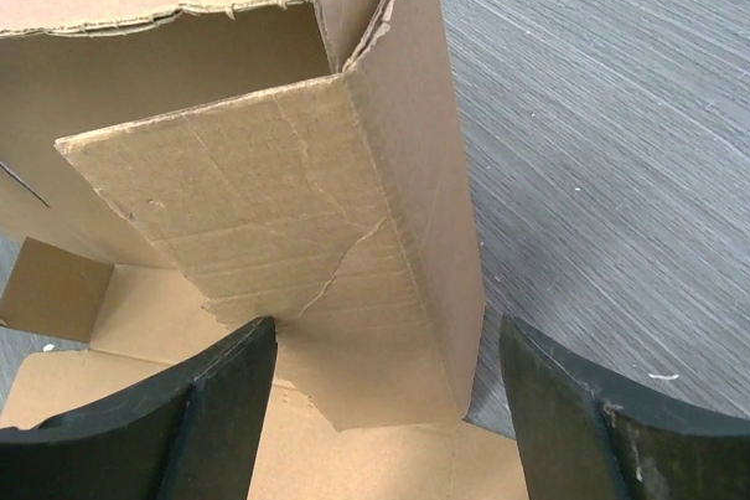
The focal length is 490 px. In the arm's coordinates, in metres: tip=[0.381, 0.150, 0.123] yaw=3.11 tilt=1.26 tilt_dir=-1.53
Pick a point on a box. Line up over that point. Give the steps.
Box: pixel (252, 124)
Where the gripper would land: (382, 324)
Gap right in the image ≈ -0.006 m
Gap up in the image ≈ 0.019 m
Image right, in the arm's axes = (cos(yaw), sin(yaw)) = (cos(3.11), sin(3.11)) = (-1.000, 0.032)
Image up, in the arm's axes = (-sin(yaw), cos(yaw)) = (-0.032, -1.000)
Move = gap right · image right + gap up · image up = -0.006 · (-1.000, 0.032) + 0.019 · (-0.032, -1.000) = (0.005, -0.019) m
New position = tip + move = (0.381, 0.150) + (0.005, -0.019) = (0.386, 0.131) m
Length of the move = √(0.005² + (-0.019)²) = 0.01965 m
Lined up before the move (within 0.02 m)? 0.01965 < 0.02, so yes
